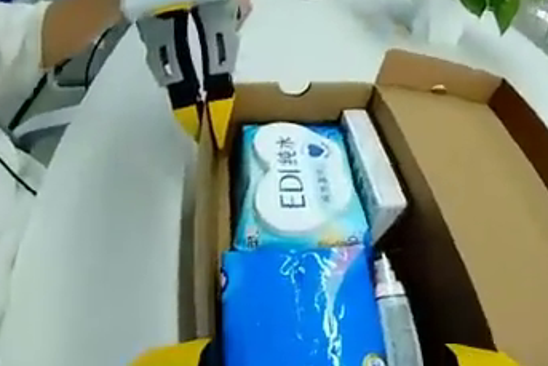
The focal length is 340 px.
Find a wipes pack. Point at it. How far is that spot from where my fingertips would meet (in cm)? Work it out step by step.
Where the fingertips would meet: pixel (341, 332), depth ≈ 12.8 cm
Wipes pack: pixel (297, 190), depth ≈ 24.3 cm
Forward = object depth − fingertip depth = 24.3 − 12.8 = 11.5 cm
Right of the fingertips ≈ -2.3 cm
Down from the fingertips ≈ -5.8 cm
Straight-line distance = √(forward² + right² + down²) = √(11.5² + (-2.3)² + (-5.8)²) = 13.1 cm
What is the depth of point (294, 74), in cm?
47.4
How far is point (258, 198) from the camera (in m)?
0.23
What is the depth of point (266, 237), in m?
0.23
